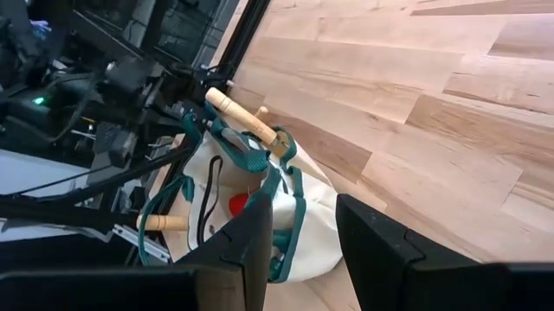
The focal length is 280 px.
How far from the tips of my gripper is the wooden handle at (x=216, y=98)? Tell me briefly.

The separation between the fingertips and the wooden handle at (x=216, y=98) measures 9.4 inches.

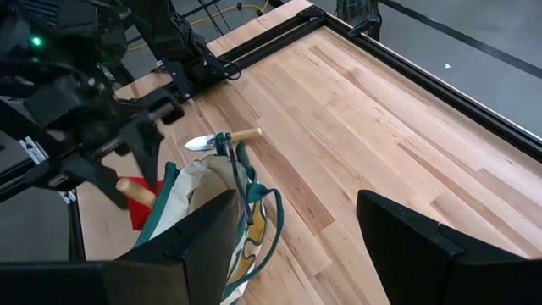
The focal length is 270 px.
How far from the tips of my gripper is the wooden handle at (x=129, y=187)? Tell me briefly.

The separation between the fingertips and the wooden handle at (x=129, y=187) measures 10.7 inches.

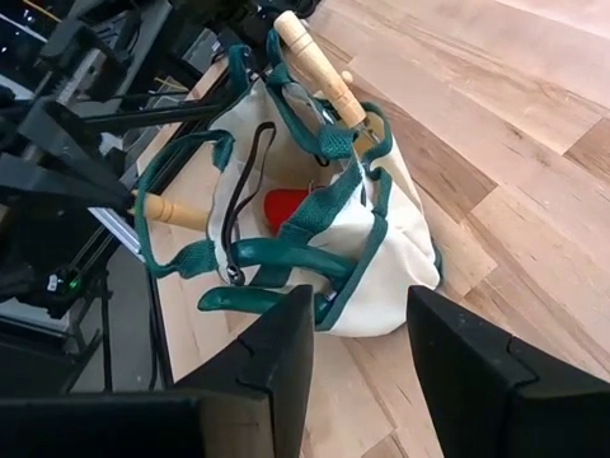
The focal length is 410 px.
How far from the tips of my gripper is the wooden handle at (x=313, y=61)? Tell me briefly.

The separation between the fingertips and the wooden handle at (x=313, y=61) measures 9.2 inches.

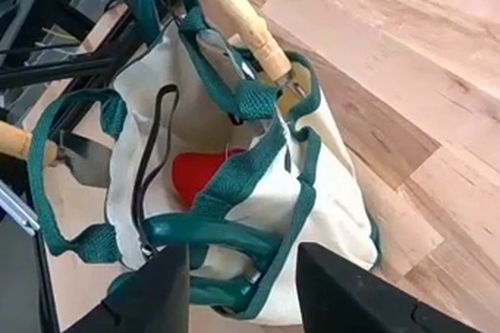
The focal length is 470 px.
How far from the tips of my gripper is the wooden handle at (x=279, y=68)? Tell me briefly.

The separation between the fingertips and the wooden handle at (x=279, y=68) measures 7.7 inches.

